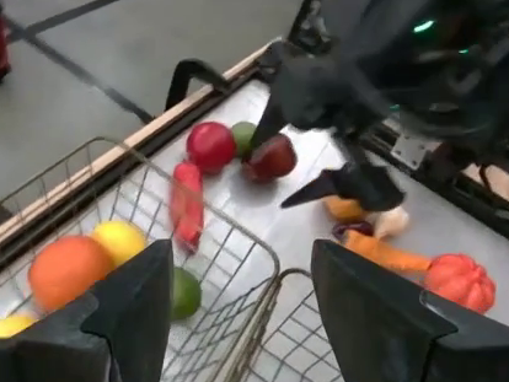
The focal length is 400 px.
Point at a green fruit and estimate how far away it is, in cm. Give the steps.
Position in the image: (187, 292)
Edge pixels: (185, 318), (187, 271)
Size in pixels = sqrt((187 - 185)**2 + (318 - 271)**2) = 47 px
Physical size ~ 4.8 cm
Depth = focal length * physical size / size in pixels = 400 * 4.8 / 47 = 40.9 cm
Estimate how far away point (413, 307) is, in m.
0.07
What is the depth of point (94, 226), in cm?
47.4
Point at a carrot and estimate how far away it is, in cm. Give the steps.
Position in the image: (395, 259)
Edge pixels: (343, 238), (426, 270)
Size in pixels = sqrt((426 - 343)**2 + (270 - 238)**2) = 89 px
Physical size ~ 12.2 cm
Depth = focal length * physical size / size in pixels = 400 * 12.2 / 89 = 54.8 cm
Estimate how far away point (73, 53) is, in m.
2.00
